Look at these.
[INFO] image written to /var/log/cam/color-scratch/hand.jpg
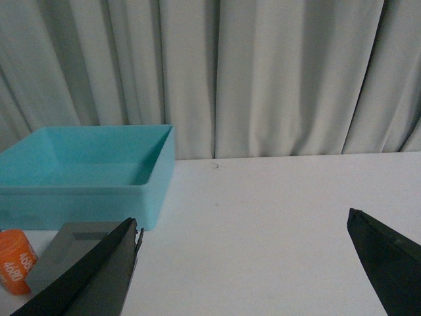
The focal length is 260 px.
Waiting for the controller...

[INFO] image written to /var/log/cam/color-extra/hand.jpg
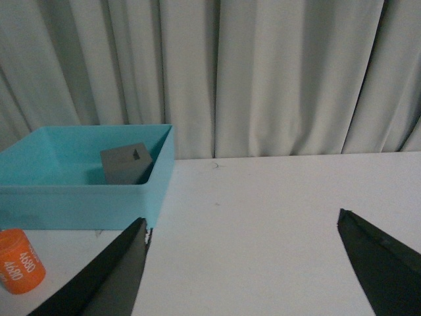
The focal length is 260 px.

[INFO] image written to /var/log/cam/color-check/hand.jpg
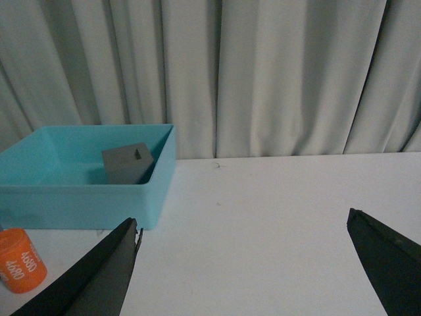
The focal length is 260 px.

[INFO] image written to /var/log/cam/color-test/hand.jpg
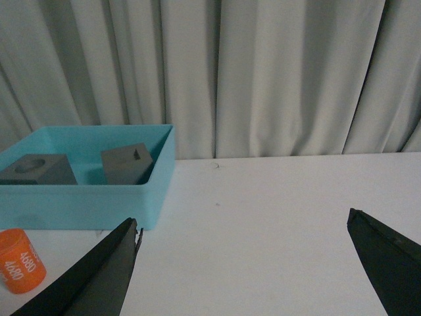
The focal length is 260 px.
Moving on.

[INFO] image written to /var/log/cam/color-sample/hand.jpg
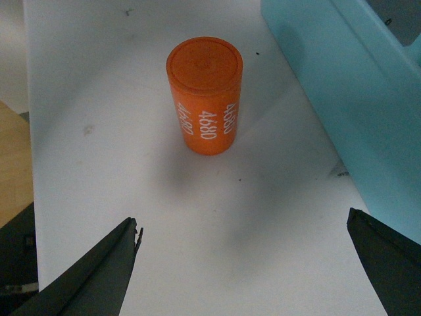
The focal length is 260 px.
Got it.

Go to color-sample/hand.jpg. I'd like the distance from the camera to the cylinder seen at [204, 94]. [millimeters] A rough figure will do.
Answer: 148 millimetres
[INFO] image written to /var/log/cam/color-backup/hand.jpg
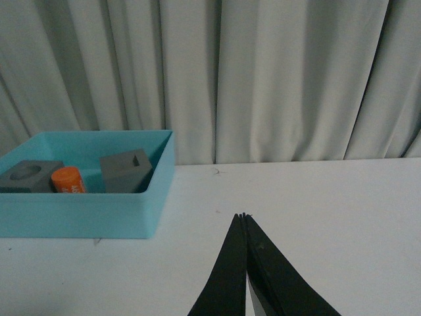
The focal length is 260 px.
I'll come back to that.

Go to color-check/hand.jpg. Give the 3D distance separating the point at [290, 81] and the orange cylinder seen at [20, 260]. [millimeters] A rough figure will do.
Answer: 556 millimetres
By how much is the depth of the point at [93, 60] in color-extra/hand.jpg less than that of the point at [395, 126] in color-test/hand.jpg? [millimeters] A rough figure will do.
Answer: 99 millimetres
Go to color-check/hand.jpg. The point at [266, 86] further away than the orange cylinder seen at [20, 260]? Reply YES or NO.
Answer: YES
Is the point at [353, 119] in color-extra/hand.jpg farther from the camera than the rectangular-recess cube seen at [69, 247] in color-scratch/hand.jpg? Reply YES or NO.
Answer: YES
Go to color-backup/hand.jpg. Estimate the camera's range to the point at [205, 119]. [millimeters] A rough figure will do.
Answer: 590 millimetres
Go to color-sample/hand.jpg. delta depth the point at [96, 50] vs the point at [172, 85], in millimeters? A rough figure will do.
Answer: 115 millimetres
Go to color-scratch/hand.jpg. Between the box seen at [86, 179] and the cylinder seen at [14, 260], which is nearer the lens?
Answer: The cylinder
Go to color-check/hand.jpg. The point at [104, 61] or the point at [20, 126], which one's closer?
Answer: The point at [104, 61]
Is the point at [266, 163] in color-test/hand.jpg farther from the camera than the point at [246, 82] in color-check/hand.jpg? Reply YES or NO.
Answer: YES
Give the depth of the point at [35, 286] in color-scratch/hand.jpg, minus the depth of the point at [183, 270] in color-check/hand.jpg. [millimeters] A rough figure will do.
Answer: -81 millimetres
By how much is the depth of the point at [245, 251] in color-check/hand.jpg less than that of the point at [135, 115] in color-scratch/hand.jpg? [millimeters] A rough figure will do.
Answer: 179 millimetres
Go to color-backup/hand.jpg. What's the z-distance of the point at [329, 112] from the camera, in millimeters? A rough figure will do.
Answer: 569 millimetres
